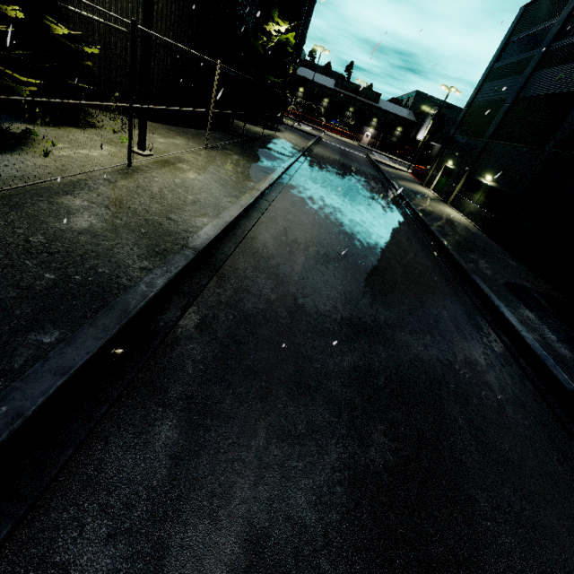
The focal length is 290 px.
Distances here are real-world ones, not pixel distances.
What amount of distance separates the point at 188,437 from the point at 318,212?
30.0 ft

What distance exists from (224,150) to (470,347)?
1273 cm

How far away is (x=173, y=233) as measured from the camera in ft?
20.9

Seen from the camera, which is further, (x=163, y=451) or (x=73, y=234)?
(x=73, y=234)

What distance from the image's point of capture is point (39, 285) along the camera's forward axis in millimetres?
4016

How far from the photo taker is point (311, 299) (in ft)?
18.5

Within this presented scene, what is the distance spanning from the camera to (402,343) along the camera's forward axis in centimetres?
538

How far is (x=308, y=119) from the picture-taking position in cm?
5981

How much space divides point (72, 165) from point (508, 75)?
3057 centimetres

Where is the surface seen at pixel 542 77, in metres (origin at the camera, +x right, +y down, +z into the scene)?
(16.38, -13.44, 18.42)

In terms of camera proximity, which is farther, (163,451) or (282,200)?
(282,200)

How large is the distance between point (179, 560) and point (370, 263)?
7.34 m

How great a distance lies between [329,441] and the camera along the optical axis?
10.8 feet

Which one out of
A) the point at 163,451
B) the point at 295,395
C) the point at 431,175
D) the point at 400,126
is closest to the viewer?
the point at 163,451

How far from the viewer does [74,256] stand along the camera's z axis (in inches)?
187

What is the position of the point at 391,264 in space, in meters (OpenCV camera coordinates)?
(3.15, -0.69, 8.65)

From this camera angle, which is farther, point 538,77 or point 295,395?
point 538,77

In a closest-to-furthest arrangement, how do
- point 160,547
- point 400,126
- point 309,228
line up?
point 160,547, point 309,228, point 400,126

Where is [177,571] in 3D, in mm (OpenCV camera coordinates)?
(-795, 2060, 2076)

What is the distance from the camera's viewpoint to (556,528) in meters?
3.32

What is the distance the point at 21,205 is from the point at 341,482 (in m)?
6.40

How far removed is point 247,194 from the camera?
8.68 m

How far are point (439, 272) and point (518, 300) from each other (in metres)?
3.17
